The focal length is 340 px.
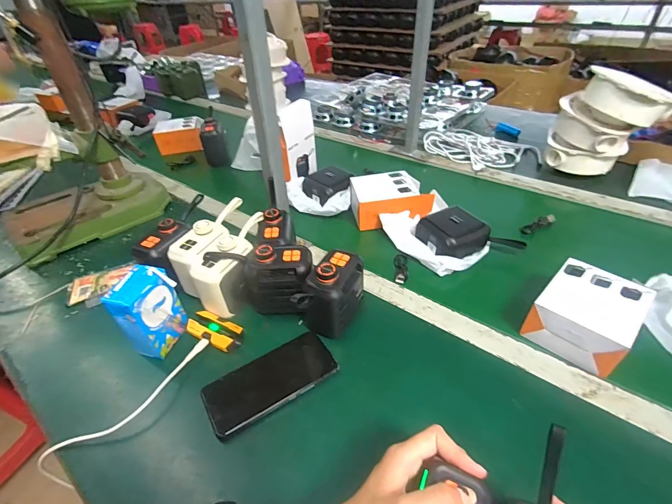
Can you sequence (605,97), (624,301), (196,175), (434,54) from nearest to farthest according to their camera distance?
(624,301)
(605,97)
(196,175)
(434,54)

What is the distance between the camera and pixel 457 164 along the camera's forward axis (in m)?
0.829

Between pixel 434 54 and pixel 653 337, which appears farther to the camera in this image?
pixel 434 54

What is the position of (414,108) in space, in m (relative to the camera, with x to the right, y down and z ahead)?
(0.181, -0.332, 0.820)

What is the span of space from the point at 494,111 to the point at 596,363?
2.958ft

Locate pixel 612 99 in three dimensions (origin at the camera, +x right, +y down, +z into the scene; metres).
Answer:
(0.483, -0.265, 0.628)

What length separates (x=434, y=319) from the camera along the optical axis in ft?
1.551

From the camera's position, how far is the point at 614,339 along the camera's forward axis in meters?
0.376

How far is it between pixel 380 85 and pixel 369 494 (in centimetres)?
128.5

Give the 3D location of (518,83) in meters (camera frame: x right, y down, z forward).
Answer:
(0.868, -0.801, 1.708)

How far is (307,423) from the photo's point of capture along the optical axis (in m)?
0.386

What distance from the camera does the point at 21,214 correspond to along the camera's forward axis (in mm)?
687

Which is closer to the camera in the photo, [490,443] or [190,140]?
[490,443]

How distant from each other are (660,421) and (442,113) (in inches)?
32.94

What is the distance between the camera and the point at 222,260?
1.486ft

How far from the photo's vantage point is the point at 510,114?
3.442ft

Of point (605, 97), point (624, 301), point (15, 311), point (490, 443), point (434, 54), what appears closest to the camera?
point (490, 443)

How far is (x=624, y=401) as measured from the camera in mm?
380

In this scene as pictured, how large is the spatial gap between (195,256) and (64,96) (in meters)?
0.420

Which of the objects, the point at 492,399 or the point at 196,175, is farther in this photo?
the point at 196,175

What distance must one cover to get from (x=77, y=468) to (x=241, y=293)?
0.256 meters

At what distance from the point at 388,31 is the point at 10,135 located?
2.517 meters

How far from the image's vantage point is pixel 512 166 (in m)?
0.812
